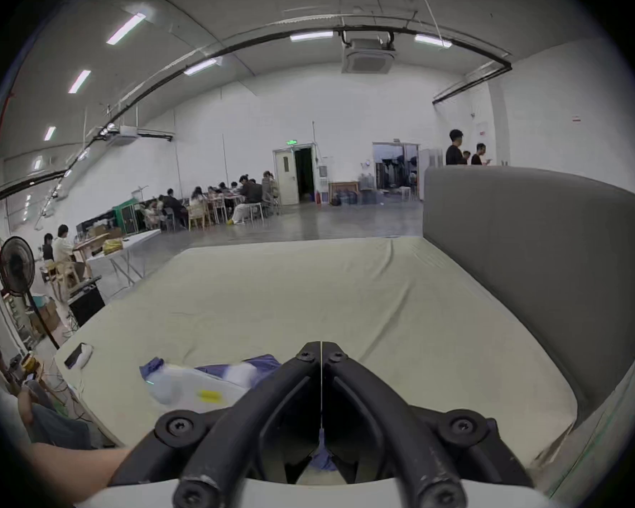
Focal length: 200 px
Please tell me the depth of pixel 360,252 as seen from the camera. (in inches)
46.9
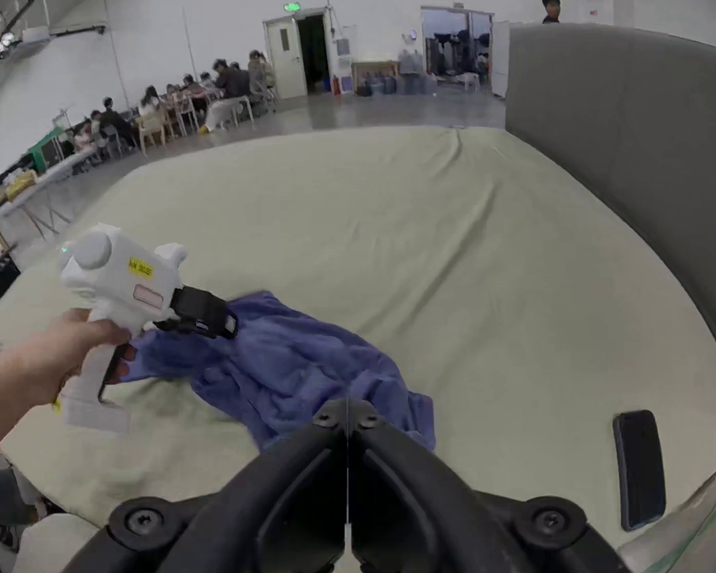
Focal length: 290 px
Please tell me the depth of pixel 512,322 as seen from the camera. (in inches)
14.8
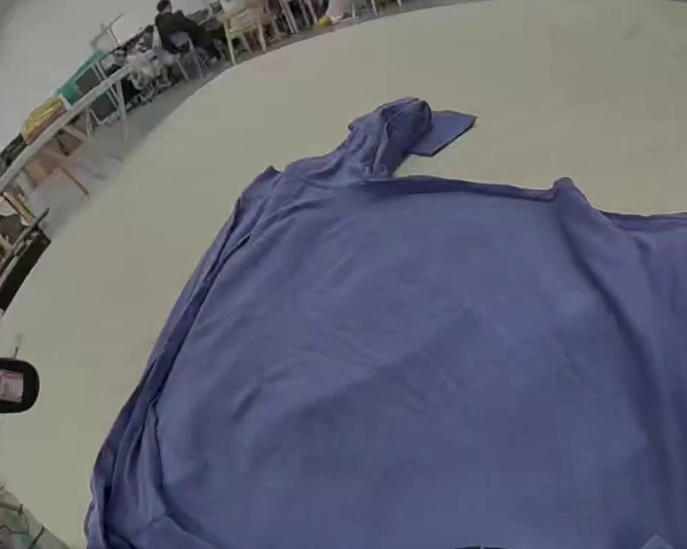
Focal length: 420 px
Please tell me the depth of pixel 318,286 as seen from the camera. (in inches)
14.6
